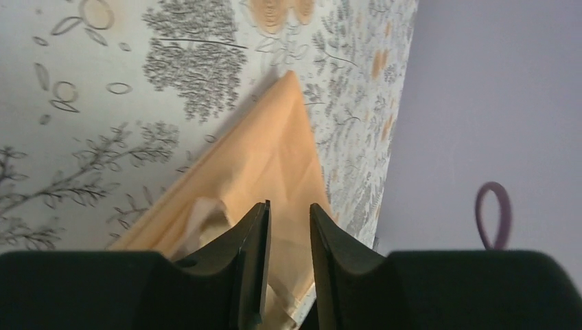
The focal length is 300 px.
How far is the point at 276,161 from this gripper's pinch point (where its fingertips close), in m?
0.057

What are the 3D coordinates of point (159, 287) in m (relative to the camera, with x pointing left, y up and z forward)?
(0.017, -0.015, 0.037)

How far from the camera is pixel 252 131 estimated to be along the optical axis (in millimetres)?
169

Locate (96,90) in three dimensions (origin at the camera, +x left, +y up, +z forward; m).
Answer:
(0.063, 0.025, 0.094)

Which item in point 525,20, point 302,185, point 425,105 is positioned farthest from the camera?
point 425,105

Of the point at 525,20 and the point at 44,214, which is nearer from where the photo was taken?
the point at 44,214

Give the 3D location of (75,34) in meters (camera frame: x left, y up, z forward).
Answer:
(0.064, 0.039, 0.086)

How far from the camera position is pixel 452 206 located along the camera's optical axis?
0.716 m

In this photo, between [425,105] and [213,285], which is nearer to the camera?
[213,285]

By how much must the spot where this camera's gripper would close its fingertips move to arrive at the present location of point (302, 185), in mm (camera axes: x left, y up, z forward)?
(-10, 5, 86)

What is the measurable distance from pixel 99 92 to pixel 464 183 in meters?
0.750

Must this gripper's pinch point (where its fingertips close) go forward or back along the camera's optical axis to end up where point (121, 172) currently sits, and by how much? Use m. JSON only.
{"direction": "back", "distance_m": 0.040}

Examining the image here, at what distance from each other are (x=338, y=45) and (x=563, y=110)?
0.548 meters

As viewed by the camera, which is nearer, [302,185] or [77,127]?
[77,127]

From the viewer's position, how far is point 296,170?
0.223 meters

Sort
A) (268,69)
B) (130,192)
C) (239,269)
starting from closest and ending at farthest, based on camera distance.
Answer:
(239,269) → (130,192) → (268,69)

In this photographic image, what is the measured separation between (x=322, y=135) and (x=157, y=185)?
0.179 meters

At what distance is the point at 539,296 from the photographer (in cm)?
3.1

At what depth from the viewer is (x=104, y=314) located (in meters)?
0.030

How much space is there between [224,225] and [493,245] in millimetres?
771

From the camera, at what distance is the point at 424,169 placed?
0.712m

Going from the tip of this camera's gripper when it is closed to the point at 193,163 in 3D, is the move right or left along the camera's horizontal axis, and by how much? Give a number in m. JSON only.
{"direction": "left", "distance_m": 0.045}

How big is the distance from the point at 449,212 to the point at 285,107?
68.2 cm

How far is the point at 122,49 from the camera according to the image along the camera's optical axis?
99 mm

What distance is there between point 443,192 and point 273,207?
2.059 feet

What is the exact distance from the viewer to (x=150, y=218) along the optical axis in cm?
12.5

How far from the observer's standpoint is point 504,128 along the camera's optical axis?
603 mm
